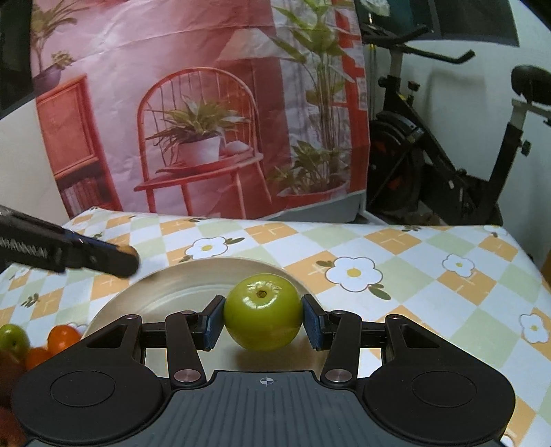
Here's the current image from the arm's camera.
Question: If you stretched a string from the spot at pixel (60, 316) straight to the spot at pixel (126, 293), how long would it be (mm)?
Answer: about 121 millimetres

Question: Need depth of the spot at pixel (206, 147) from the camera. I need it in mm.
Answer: about 811 millimetres

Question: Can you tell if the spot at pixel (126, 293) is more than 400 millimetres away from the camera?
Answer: no

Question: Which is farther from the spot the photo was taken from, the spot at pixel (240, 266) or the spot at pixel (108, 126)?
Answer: the spot at pixel (108, 126)

